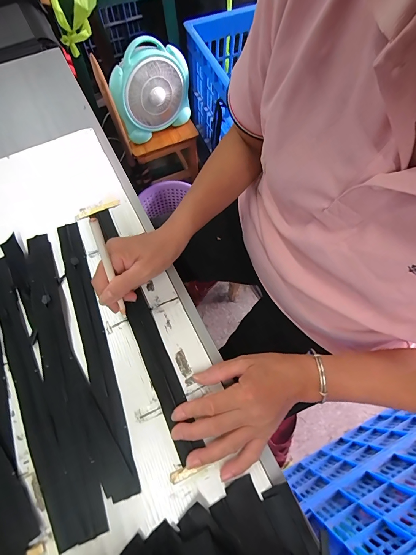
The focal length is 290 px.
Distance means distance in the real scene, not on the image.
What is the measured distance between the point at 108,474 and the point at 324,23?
0.443 m

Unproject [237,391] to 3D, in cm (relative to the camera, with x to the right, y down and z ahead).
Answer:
(3.2, 12.2, 31.8)

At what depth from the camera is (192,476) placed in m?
0.318

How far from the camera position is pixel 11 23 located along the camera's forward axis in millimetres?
584

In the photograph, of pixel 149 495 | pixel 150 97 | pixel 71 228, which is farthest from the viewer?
pixel 150 97

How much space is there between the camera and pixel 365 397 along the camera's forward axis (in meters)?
0.341

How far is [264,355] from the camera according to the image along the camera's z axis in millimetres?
357

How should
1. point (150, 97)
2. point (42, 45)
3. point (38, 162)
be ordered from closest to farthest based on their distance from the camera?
point (38, 162), point (42, 45), point (150, 97)

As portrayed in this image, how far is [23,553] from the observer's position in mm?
288

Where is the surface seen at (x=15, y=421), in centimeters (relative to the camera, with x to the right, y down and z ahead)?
(-22.1, 16.4, 33.3)

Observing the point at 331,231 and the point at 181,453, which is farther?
the point at 181,453

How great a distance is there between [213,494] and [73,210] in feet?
1.820

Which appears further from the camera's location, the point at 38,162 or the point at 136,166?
the point at 136,166

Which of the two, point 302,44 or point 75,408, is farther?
point 75,408

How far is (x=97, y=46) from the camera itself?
1331 mm

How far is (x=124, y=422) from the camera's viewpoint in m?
0.335

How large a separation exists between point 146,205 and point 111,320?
761 mm

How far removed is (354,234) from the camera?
0.858 ft

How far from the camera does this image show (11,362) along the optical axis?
0.357 m

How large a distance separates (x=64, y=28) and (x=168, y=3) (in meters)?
0.286

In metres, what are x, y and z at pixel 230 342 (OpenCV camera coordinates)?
(0.041, 0.123, 0.560)

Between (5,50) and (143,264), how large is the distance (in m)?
0.609

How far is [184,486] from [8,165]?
550 millimetres
